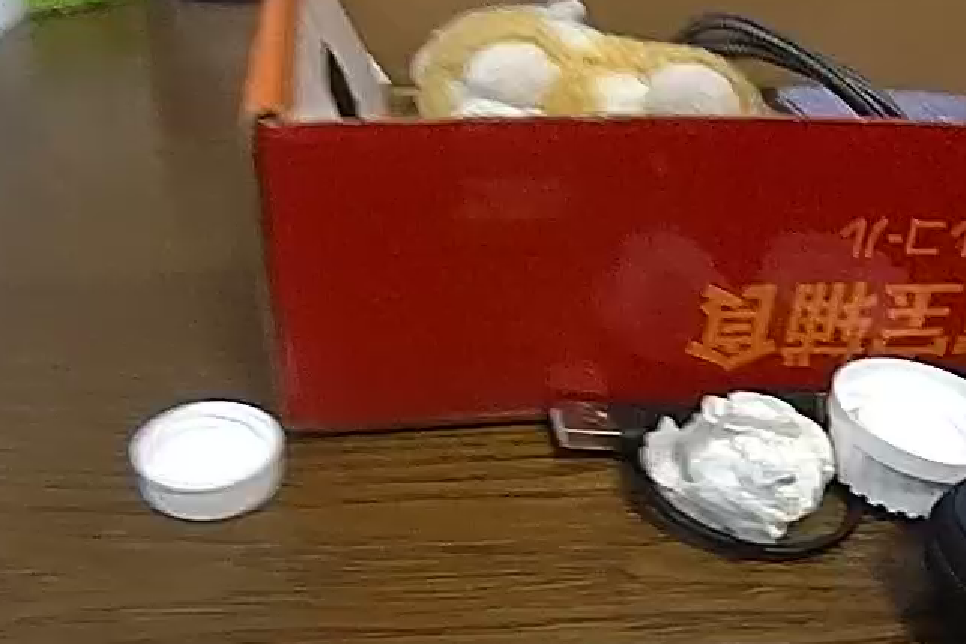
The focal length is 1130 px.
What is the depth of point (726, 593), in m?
0.201
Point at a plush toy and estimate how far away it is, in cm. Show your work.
Pixel: (585, 75)
Edges: (409, 61), (723, 58)
Apparent size = sqrt((723 - 409)**2 + (61 - 58)**2) = 314 px
True size ~ 9.3 cm
Distance from the camera = focal length * true size / apparent size = 1130 * 9.3 / 314 = 33.5 cm
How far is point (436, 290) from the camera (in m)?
0.221
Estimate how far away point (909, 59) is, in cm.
42.9
